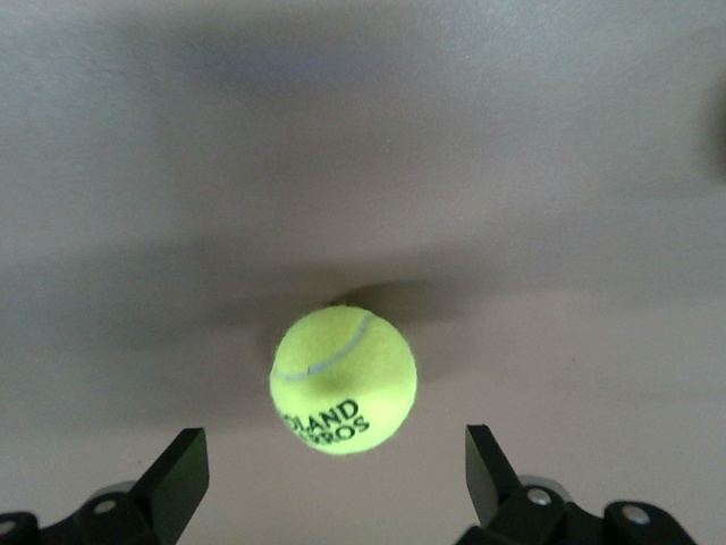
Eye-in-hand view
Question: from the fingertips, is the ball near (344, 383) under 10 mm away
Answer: No

